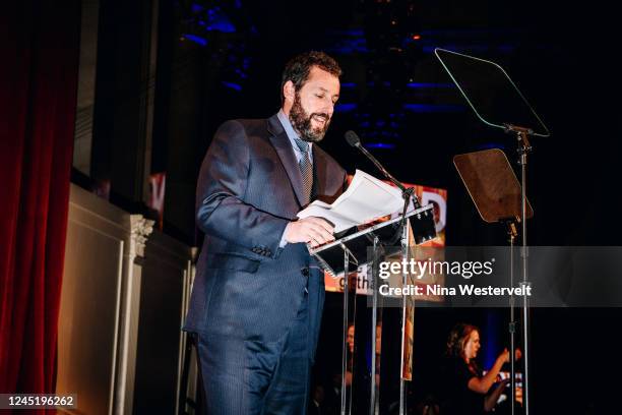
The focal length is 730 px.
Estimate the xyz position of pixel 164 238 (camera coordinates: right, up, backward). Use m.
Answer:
(-1.12, -0.24, -5.55)

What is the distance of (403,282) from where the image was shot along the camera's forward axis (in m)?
2.09

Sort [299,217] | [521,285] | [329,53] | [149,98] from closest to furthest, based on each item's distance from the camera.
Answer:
[299,217] < [521,285] < [149,98] < [329,53]

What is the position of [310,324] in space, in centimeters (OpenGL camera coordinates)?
(0, -36, -223)

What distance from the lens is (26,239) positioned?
2.91 meters

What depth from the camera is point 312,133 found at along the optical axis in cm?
234

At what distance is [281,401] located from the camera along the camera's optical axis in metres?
2.18

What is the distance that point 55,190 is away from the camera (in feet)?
10.5

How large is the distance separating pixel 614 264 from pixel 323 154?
4374 mm

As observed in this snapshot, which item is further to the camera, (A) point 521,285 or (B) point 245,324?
(A) point 521,285

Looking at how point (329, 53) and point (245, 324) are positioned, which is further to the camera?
point (329, 53)

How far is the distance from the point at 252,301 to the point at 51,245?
1.40 metres

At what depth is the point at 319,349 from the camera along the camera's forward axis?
8.07 metres

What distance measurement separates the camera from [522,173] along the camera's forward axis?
324 cm

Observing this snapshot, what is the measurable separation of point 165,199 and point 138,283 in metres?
1.38

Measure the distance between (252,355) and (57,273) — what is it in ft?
4.61

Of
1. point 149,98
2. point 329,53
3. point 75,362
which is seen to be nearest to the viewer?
point 75,362

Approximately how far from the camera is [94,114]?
184 inches

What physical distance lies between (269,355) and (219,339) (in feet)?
0.52

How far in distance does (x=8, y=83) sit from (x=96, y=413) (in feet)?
7.34

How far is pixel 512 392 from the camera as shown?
386 cm

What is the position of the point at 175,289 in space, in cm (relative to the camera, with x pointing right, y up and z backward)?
(-110, -67, -591)
